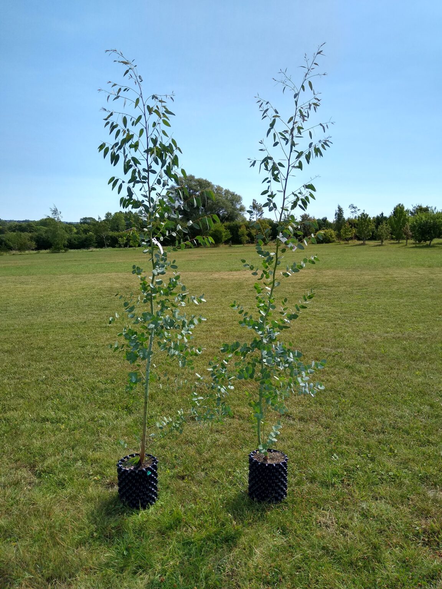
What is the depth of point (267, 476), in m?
2.844
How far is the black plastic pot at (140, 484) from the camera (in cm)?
282.2
